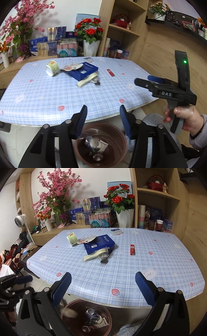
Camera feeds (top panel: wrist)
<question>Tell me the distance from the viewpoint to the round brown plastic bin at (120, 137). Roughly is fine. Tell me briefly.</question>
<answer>Its depth is about 14in.</answer>
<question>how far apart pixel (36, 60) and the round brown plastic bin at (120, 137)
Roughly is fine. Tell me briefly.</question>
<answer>My estimate is 39in.</answer>
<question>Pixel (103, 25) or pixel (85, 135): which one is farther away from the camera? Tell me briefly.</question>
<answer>Pixel (103, 25) is farther.</answer>
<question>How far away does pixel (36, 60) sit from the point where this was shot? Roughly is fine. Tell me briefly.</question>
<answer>About 23in.</answer>
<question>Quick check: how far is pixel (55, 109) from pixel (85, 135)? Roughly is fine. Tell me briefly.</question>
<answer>It's about 12in.</answer>
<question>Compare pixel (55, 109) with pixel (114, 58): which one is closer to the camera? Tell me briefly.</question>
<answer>That would be pixel (55, 109).</answer>
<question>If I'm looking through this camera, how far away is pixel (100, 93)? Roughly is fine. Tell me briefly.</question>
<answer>About 14in from the camera.</answer>
